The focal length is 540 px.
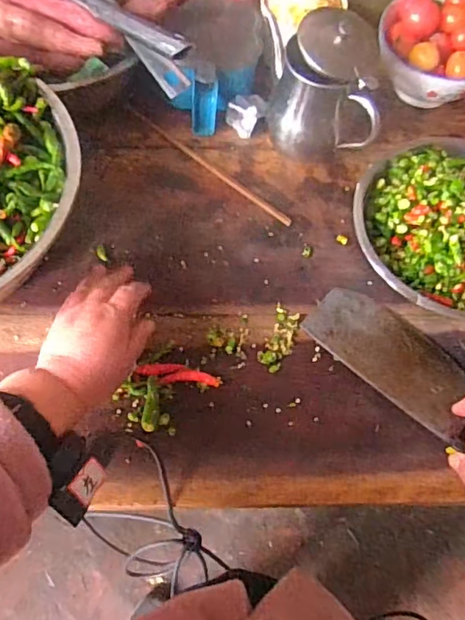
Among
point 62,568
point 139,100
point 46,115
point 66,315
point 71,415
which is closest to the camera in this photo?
point 71,415

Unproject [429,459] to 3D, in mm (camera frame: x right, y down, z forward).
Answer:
(173, 133, 486)

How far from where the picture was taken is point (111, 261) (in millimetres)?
536

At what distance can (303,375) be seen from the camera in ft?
1.67

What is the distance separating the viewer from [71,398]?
38.7 centimetres

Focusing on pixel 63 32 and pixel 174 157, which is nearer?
pixel 63 32

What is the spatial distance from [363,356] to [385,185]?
0.17m

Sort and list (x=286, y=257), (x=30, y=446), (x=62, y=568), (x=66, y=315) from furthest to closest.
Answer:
(x=62, y=568), (x=286, y=257), (x=66, y=315), (x=30, y=446)

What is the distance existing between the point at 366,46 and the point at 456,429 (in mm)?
365

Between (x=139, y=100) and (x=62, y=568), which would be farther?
(x=62, y=568)

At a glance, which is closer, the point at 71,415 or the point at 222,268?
the point at 71,415

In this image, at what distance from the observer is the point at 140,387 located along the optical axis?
1.588 ft

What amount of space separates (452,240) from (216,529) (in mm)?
956

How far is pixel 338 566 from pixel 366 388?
929 mm

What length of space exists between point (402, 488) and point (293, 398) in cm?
12.1

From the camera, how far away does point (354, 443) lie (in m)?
0.49

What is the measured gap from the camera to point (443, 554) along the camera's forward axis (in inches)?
48.50

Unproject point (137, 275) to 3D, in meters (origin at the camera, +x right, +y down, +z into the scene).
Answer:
(-0.096, -0.034, 0.531)

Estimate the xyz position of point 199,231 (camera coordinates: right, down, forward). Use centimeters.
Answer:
(-3.6, -8.2, 56.6)

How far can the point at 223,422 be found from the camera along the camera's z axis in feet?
1.58

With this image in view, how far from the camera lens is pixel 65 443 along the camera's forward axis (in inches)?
14.62

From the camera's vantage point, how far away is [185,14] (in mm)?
610

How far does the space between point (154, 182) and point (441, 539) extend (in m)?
1.09
